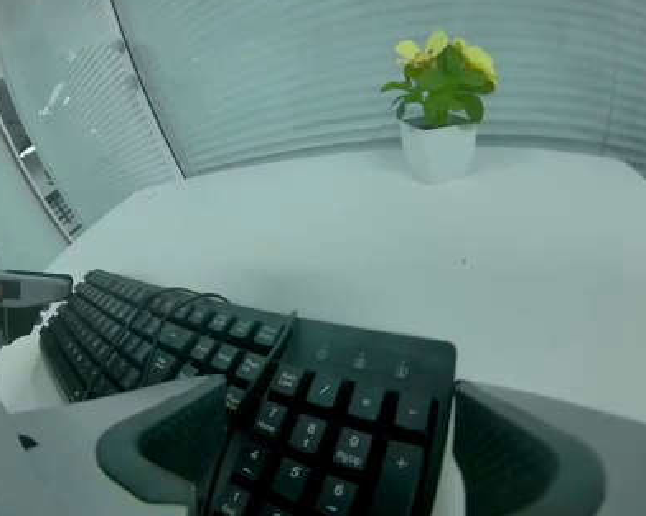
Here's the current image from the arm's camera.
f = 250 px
the spot at pixel (523, 348) further from lens than the spot at pixel (402, 46)
Write 1 for yes and 0 for no.
0

the spot at pixel (208, 356) further from lens than the spot at pixel (518, 124)
Write 1 for yes and 0 for no.
0

the spot at pixel (424, 121) further from lens than the spot at pixel (516, 381)
Write 1 for yes and 0 for no.
1

How far off is the spot at pixel (510, 383) from whoever took this picture? Measure in mm.
100 mm.

